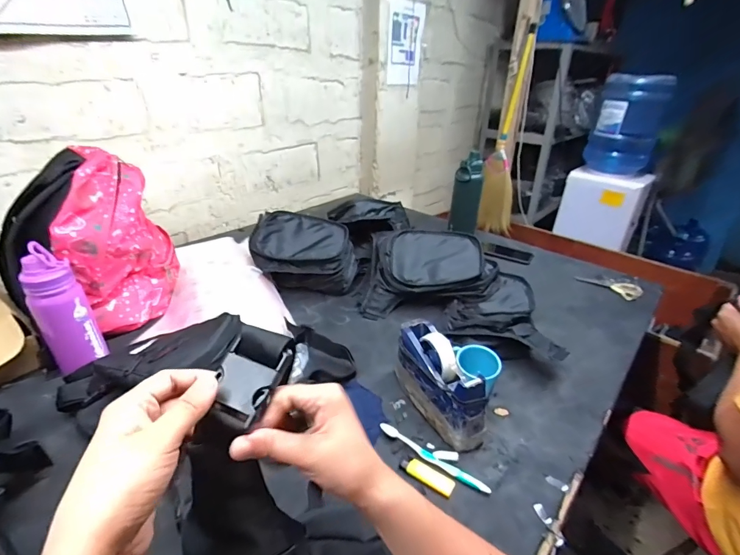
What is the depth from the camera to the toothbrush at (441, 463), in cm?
57.3
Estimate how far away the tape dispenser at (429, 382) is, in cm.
64.3
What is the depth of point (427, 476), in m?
0.54
